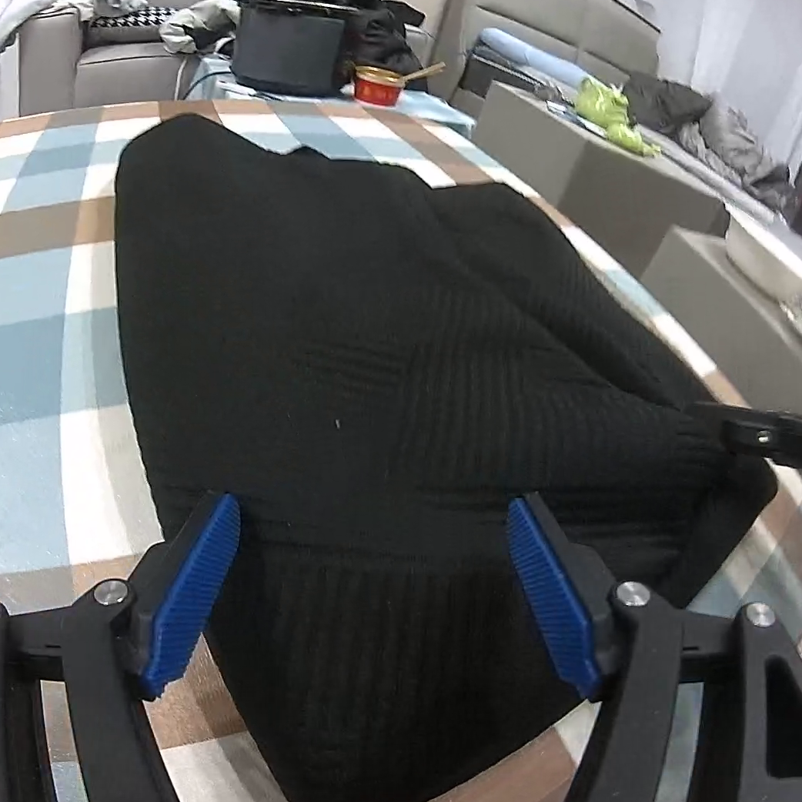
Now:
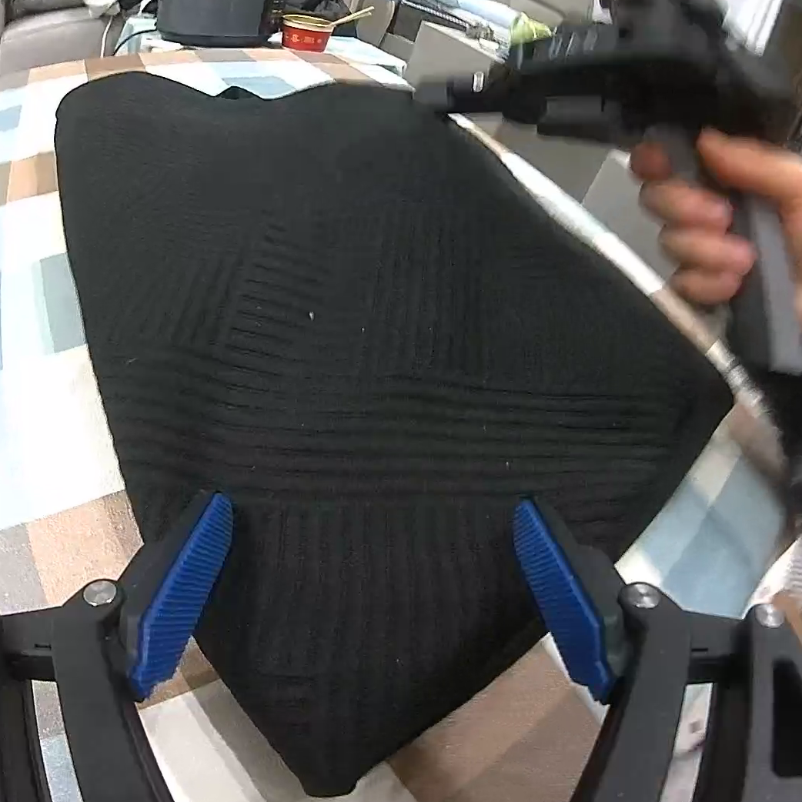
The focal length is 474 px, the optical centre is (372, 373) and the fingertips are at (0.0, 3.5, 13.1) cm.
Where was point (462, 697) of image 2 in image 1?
[466, 772]
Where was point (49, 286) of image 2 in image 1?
[99, 340]
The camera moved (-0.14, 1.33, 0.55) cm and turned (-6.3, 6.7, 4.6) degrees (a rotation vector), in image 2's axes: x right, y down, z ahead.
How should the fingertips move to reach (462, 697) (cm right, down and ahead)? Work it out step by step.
Match in image 1: (466, 772)
Lens distortion: too large to triangulate
Depth ≈ 12.0 cm
Right of the camera ≈ 2.8 cm
Down from the camera ≈ 10.1 cm
From the fingertips = (right, down, depth) - fingertips = (2.8, 10.1, 12.0) - (0.0, 3.5, 13.1) = (2.8, 6.6, -1.1) cm
Between the fingers? no
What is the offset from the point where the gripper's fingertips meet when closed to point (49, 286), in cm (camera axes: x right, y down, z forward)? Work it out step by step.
Match in image 1: (99, 340)
Lens distortion: too large to triangulate
Depth ≈ 18.8 cm
Right of the camera ≈ -15.7 cm
Down from the camera ≈ -4.2 cm
From the fingertips = (right, down, depth) - fingertips = (-15.7, -4.2, 18.8) - (0.0, 3.5, 13.1) = (-15.7, -7.7, 5.7) cm
Between the fingers? no
